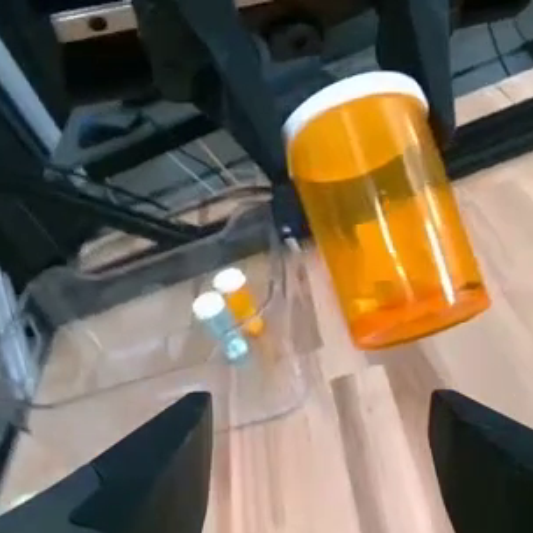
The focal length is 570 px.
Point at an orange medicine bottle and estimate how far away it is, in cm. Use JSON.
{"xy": [365, 167], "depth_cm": 14.3}
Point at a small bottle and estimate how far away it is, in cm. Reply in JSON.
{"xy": [230, 283], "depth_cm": 50.7}
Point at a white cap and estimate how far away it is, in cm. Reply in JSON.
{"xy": [377, 81], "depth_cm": 14.6}
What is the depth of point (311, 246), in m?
0.62
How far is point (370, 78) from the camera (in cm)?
14.7
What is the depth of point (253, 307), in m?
0.53
